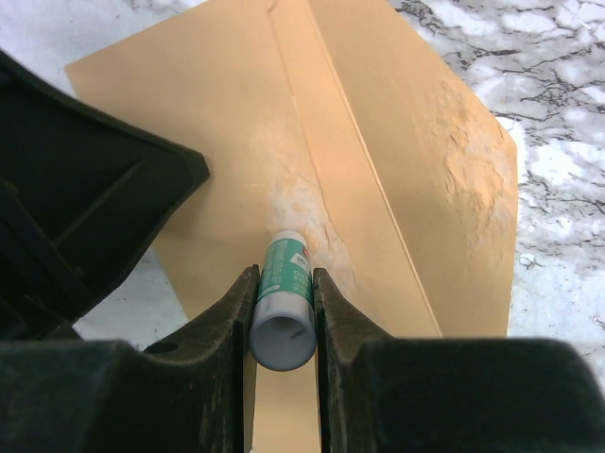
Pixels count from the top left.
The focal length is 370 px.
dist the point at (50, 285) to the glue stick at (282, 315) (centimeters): 6.2
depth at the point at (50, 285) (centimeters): 9.7
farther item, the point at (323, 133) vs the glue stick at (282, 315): point at (323, 133)
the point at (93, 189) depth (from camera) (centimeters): 11.6
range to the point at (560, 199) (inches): 7.0
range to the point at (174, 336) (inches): 3.3
